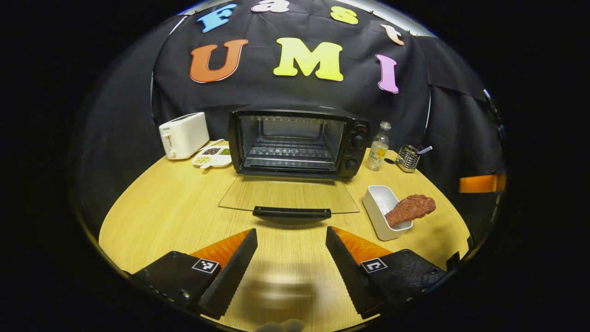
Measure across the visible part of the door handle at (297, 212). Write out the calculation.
Actual size ≈ 13.6 cm
Edge pixels: (252, 211), (332, 214)
Size in pixels = √((332 − 252)² + (214 − 211)²) = 80 px
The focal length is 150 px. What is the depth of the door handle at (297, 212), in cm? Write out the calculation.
Distance = focal length × actual size / size in pixels = 150 × 13.6 / 80 = 25.5 cm
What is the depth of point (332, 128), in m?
0.41
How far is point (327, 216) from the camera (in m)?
0.24
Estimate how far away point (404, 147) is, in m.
0.46
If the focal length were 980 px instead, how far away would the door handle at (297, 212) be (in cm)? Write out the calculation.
Distance = focal length × actual size / size in pixels = 980 × 13.6 / 80 = 166.6 cm
